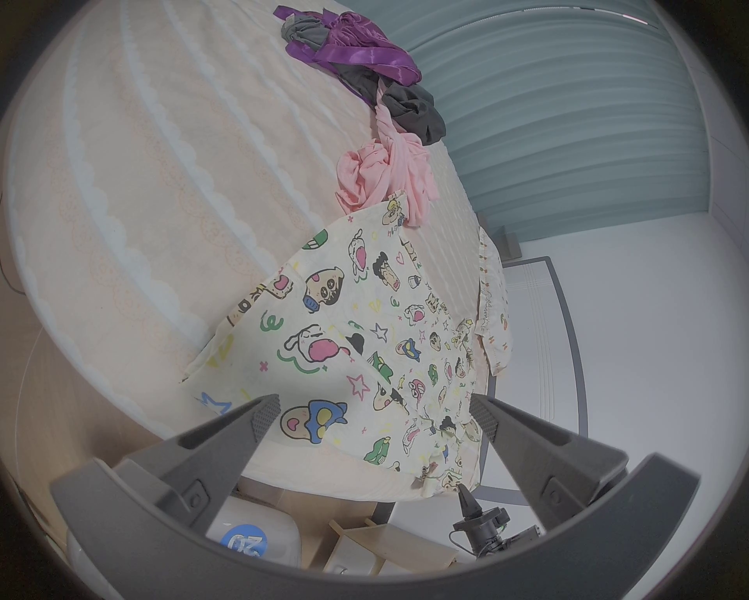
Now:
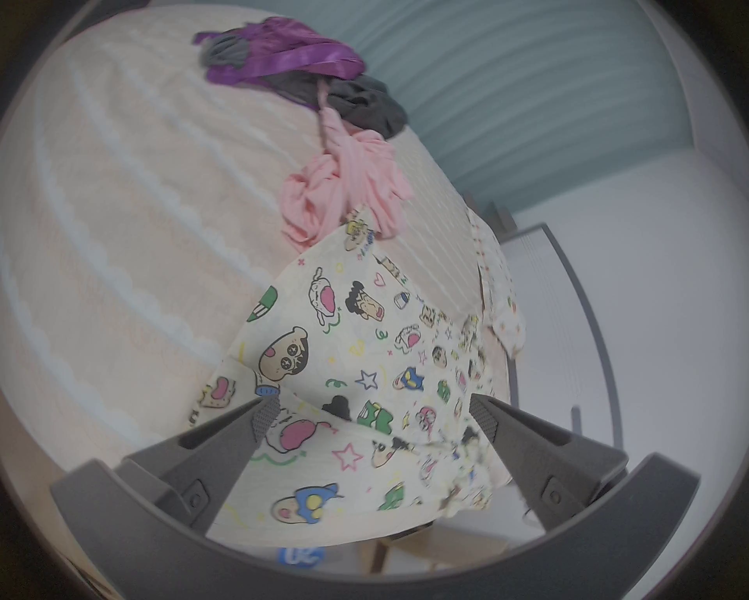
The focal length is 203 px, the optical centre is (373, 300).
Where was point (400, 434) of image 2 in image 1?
[397, 390]
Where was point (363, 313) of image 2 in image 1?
[384, 279]
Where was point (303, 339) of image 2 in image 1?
[340, 278]
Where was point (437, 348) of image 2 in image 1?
[434, 334]
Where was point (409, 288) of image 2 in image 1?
[421, 273]
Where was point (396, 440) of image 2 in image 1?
[394, 390]
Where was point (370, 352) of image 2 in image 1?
[384, 312]
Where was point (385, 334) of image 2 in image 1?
[397, 303]
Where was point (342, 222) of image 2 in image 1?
[385, 198]
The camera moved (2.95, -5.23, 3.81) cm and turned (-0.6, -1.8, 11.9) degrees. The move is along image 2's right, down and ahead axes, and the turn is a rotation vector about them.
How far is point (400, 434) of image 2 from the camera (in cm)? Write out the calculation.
Same point in image 1: (397, 390)
Lens distortion: too large to triangulate
Estimated depth: about 20.7 cm
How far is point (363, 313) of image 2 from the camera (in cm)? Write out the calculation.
Same point in image 1: (384, 279)
Lens distortion: small
With the camera's turn undone = (384, 279) rotated by (0.6, 1.8, -11.9) degrees = (386, 274)
Shift in y = 274 - 313 = -39 px
Pixels from centre = 274 - 300 = -26 px
Depth = (focal length * move down - pixels from centre * move ahead) / shift = (203 * (-5.23) - (-26) * 3.81) / (-39) = (-1061.69 - (-99.06)) / (-39) = -962.63 / (-39) = 24.7 cm
